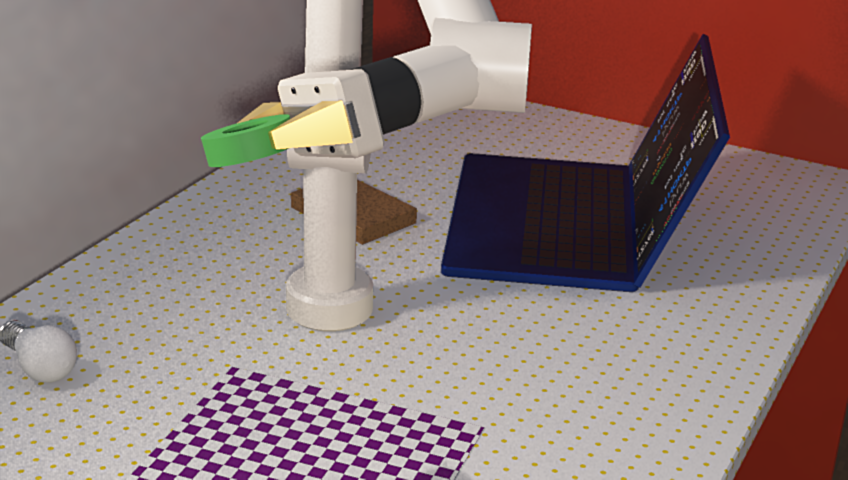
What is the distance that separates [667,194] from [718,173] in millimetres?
288

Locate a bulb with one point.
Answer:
(40, 349)

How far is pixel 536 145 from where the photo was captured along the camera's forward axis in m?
1.80

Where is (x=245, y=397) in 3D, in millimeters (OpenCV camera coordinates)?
(-160, 142, 1260)

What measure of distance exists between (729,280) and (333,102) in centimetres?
70.4

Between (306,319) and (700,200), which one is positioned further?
(700,200)

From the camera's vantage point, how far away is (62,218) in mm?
1589

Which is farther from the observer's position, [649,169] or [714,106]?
[649,169]

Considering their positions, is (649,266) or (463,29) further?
(649,266)

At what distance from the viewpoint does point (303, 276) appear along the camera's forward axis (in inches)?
54.88

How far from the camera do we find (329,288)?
136.4 centimetres

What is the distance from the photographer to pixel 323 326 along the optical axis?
1.36 meters

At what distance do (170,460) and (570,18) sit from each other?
92.7 cm

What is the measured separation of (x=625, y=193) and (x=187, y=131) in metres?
0.56

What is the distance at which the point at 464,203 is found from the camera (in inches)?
63.39

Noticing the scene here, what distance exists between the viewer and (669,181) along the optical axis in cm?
149.2

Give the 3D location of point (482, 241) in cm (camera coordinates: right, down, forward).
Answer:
(6.4, 0.2, 152.6)

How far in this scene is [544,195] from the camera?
5.371 feet
